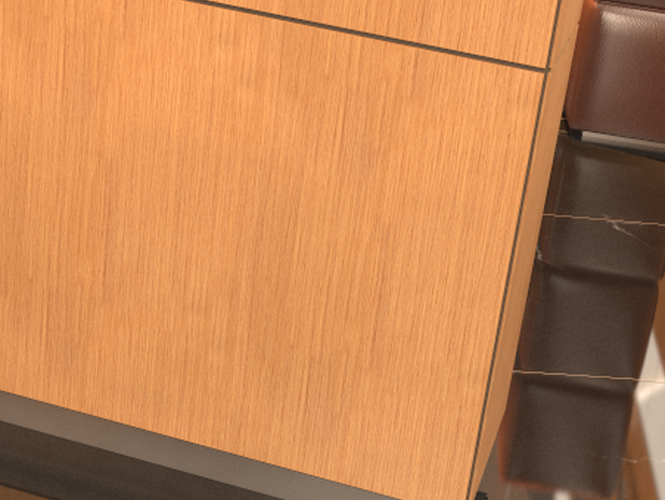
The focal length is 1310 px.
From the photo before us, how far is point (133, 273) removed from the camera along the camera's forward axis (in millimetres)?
2381

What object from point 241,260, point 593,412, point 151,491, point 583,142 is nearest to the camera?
point 241,260

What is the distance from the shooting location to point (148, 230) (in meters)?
2.34

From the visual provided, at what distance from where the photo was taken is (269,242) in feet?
7.48

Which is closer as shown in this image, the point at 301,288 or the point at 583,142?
the point at 301,288

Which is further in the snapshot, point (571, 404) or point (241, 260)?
point (571, 404)

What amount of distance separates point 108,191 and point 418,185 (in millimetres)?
565

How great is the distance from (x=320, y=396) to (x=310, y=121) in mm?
507

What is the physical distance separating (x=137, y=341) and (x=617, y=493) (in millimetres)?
1017

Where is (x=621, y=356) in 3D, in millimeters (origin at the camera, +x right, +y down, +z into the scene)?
(713, 260, 3232)

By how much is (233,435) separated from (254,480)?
135mm

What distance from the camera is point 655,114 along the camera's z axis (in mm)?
4685

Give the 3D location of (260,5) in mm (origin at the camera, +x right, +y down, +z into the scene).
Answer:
(-119, -401, 2125)

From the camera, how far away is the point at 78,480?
251cm

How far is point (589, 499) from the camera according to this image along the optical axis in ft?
8.69

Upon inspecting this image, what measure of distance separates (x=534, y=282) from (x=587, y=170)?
1024mm

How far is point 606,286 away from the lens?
11.8ft

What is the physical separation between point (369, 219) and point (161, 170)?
0.38 meters

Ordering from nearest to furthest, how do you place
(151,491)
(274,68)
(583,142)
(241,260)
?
(274,68), (241,260), (151,491), (583,142)

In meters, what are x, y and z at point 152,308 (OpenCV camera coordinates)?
(-0.32, 0.10, 2.40)

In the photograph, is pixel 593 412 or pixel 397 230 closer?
pixel 397 230

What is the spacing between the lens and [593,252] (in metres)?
3.81

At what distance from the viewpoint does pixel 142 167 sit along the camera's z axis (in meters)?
2.30
